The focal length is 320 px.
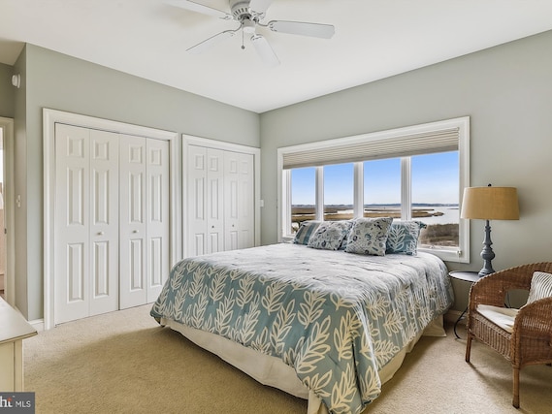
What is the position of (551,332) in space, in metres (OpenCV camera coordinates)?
(1.60, 0.73, 1.83)

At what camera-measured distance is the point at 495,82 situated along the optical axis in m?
2.89

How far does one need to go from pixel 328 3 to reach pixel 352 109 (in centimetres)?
172

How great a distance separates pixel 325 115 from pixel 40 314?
3813mm

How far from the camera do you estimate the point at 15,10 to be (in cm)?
241

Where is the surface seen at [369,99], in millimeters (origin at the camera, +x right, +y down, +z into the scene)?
(1107, -1279, 3759)

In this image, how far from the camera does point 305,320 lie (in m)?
1.81

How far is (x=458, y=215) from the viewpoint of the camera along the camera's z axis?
324 centimetres

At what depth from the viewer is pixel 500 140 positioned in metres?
2.87

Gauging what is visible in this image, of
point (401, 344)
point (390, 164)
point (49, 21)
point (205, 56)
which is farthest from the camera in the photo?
point (390, 164)

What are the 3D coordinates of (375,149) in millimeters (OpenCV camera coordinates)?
(1184, -678, 3747)

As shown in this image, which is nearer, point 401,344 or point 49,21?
point 401,344

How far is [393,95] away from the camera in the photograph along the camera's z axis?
3556 mm

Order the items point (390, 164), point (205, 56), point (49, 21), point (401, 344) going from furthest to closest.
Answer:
point (390, 164), point (205, 56), point (49, 21), point (401, 344)

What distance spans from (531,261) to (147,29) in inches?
150

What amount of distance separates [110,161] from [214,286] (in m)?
1.99

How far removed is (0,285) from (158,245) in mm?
2578

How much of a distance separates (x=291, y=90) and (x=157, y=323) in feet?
10.2

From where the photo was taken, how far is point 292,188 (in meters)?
4.81

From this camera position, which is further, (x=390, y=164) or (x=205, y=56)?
(x=390, y=164)

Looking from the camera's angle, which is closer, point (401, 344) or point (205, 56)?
point (401, 344)

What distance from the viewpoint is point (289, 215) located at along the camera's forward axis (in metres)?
4.80

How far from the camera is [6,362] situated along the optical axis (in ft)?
3.03
